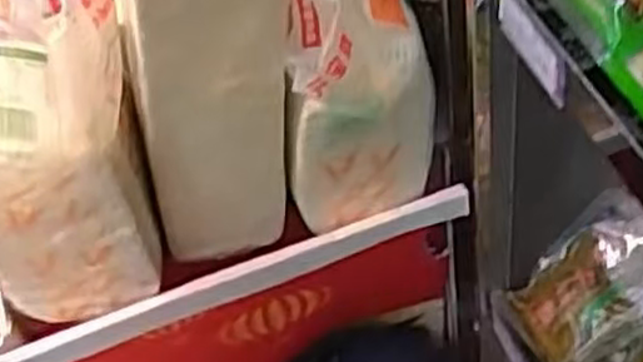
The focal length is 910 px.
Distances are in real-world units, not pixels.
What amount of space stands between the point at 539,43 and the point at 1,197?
1.467 feet

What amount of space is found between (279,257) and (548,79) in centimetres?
34.4

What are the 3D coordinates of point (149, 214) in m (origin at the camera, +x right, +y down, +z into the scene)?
(-0.155, 0.031, 0.853)

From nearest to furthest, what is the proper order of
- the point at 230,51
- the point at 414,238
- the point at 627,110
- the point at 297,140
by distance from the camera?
the point at 627,110 < the point at 230,51 < the point at 297,140 < the point at 414,238

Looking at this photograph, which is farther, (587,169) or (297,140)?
(587,169)

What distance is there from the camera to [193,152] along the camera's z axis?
841 millimetres

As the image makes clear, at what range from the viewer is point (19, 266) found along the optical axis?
845 mm

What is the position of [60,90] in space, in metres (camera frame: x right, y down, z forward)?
(-0.197, -0.068, 0.724)

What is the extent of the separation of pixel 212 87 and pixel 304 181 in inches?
5.43

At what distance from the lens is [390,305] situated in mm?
1080

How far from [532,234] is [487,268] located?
0.269 feet

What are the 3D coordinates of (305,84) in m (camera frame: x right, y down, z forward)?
(-0.011, -0.076, 0.725)

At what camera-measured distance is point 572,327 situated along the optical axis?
0.958 metres

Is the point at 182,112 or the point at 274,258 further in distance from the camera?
the point at 274,258

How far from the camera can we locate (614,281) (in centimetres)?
94.9

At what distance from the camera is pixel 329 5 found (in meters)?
0.723

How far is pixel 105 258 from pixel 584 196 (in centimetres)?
50.6

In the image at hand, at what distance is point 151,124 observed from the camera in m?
0.820

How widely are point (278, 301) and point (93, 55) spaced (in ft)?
1.142

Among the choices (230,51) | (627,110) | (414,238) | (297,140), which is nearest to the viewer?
(627,110)

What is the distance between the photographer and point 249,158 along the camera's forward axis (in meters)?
0.843

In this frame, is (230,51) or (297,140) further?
(297,140)

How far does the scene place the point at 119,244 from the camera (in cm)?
82.8
